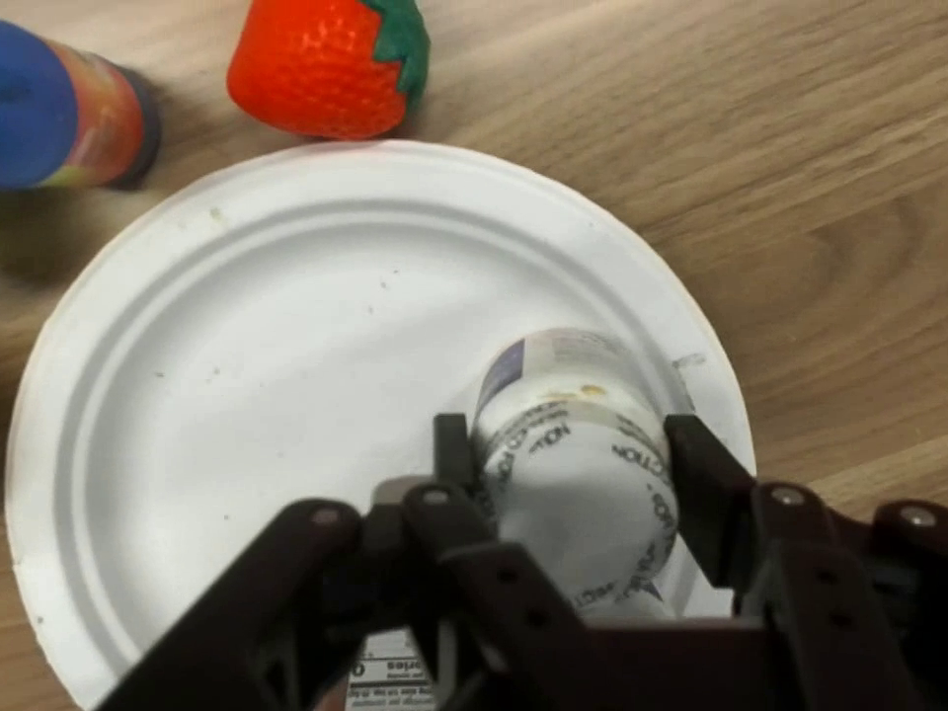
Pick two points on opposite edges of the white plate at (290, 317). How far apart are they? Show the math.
True size ≈ 19.5 cm
Edge pixels: (7, 492), (659, 258)
Size in pixels = √((659 − 7)² + (492 − 258)²) = 693 px
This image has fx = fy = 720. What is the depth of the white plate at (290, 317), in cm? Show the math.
Distance from the camera = focal length × true size ÷ size in pixels = 720 × 19.5 ÷ 693 = 20.3 cm
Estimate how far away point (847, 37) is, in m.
0.200
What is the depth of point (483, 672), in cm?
8.6
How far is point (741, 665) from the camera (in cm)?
8.9
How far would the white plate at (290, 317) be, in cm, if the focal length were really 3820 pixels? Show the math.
Distance from the camera = focal length × true size ÷ size in pixels = 3820 × 19.5 ÷ 693 = 107.5 cm
